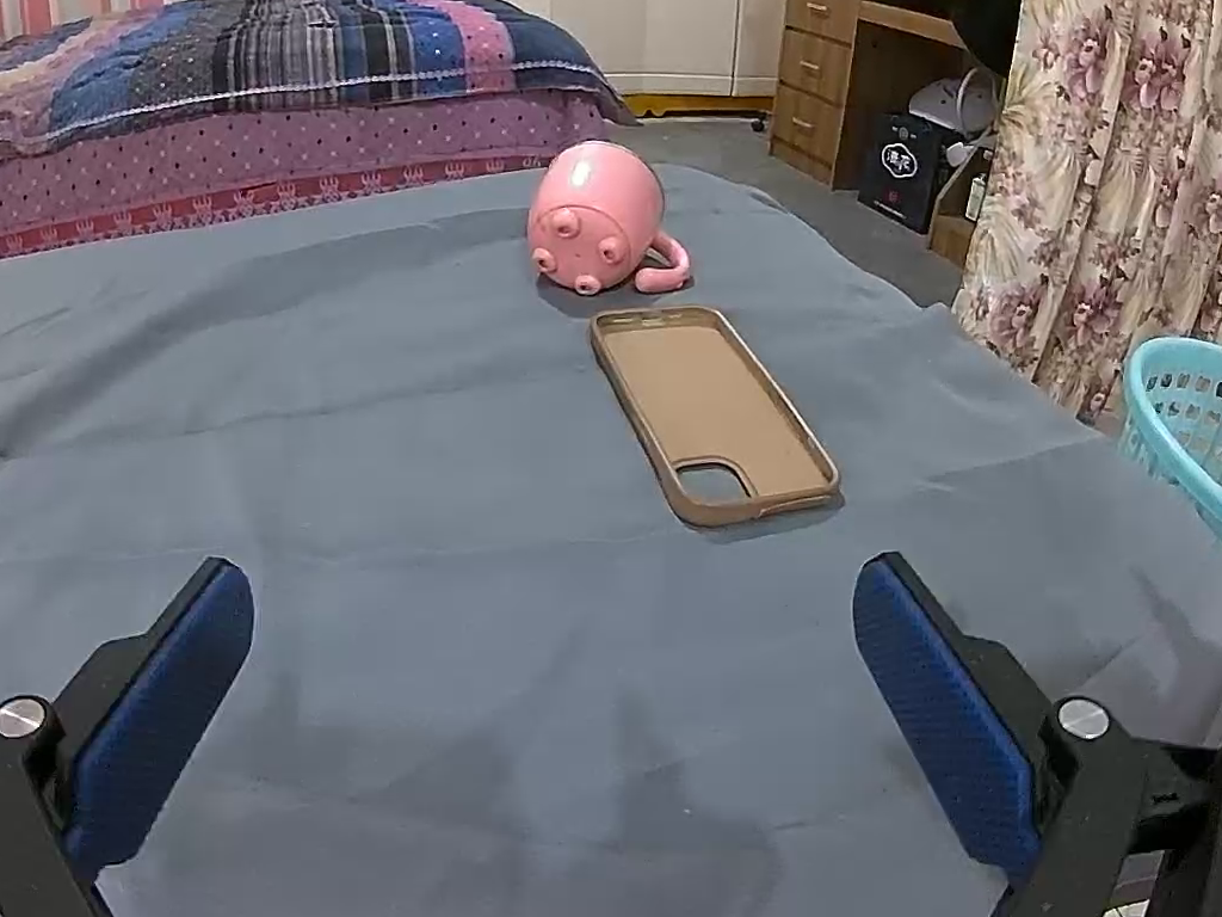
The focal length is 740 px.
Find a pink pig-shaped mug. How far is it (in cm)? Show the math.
Pixel: (598, 199)
Opposite edges: (528, 220), (662, 215)
Size in pixels = √((662 - 528)² + (220 - 215)²) = 134 px
True size ≈ 8.1 cm
Distance = focal length × true size / size in pixels = 740 × 8.1 / 134 = 44.7 cm
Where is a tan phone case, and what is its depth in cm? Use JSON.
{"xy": [698, 399], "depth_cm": 34.1}
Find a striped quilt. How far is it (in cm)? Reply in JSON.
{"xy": [400, 37], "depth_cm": 120.1}
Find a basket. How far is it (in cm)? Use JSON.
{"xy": [1161, 436], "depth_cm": 30.6}
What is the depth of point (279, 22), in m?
1.28
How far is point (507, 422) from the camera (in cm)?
32.7
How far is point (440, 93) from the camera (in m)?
1.21
